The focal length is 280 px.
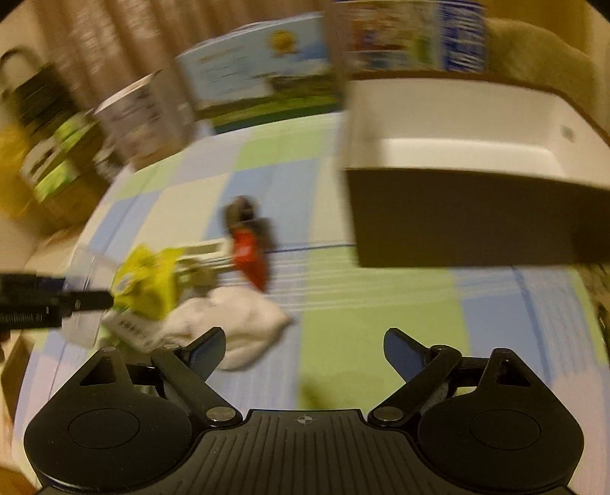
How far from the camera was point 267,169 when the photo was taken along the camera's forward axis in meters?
0.427

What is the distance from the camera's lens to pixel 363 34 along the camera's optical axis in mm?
401

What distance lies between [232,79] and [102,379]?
21.59 inches

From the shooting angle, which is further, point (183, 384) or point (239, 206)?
point (239, 206)

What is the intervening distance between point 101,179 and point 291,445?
1390 mm

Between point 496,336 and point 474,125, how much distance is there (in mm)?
321

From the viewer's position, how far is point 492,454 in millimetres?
38

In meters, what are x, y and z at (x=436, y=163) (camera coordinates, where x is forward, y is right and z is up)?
(0.353, 0.186, 0.142)

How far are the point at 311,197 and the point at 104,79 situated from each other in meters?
1.746

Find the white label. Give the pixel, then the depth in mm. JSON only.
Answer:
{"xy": [131, 329], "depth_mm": 252}

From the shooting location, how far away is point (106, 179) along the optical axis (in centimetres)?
104.2

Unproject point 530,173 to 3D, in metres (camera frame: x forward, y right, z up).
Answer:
(0.306, 0.333, 0.134)

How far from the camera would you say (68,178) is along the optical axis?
831 millimetres

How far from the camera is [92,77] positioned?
108.8 centimetres

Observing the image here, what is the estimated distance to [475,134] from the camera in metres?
0.356

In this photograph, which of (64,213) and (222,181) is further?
(64,213)

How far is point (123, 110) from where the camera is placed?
435 mm
